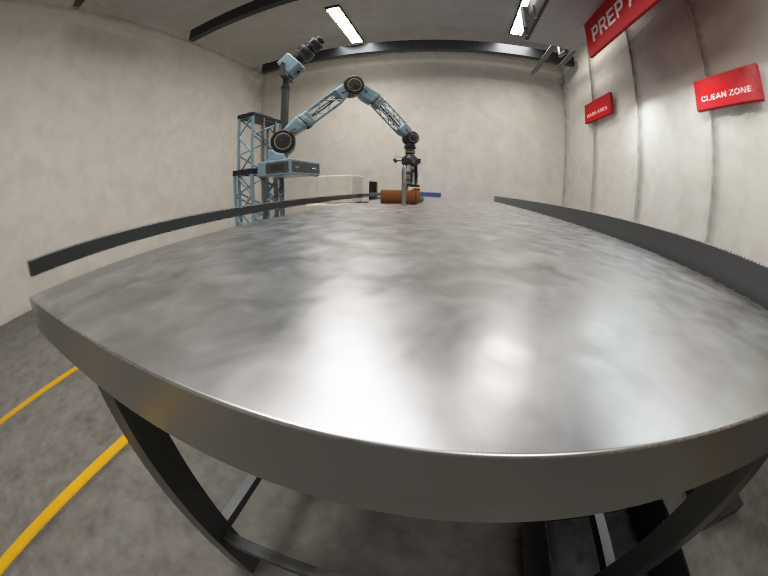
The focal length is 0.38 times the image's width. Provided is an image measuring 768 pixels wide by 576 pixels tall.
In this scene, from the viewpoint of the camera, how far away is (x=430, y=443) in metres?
0.084

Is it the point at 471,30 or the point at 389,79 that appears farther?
the point at 389,79

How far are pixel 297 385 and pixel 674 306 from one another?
12.77 inches

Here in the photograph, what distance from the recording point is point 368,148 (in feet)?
20.902

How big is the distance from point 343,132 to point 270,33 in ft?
9.861

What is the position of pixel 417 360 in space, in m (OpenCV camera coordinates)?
(0.015, 0.033, 0.131)

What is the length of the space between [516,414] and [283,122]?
6.171 ft

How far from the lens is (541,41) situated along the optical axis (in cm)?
290.1

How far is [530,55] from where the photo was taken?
13.180ft

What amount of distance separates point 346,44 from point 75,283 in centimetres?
718.4

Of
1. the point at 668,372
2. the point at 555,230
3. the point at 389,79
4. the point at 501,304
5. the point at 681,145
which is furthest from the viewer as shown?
the point at 389,79

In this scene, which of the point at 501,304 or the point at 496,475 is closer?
the point at 496,475

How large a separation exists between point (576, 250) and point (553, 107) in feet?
23.572

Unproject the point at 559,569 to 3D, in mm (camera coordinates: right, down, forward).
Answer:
(510, 818, 455)

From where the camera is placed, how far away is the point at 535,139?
547.3 cm

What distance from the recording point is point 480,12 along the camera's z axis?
3333mm

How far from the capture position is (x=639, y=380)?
3.95 inches

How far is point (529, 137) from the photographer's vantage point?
5493 mm

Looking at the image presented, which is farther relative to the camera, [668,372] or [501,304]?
[501,304]

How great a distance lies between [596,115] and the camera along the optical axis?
138.13 inches

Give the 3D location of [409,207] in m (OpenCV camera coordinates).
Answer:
(0.104, -0.329, 1.166)

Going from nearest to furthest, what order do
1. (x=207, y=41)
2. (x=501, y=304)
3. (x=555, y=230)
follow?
(x=501, y=304) → (x=555, y=230) → (x=207, y=41)

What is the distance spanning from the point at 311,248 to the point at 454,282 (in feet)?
0.667
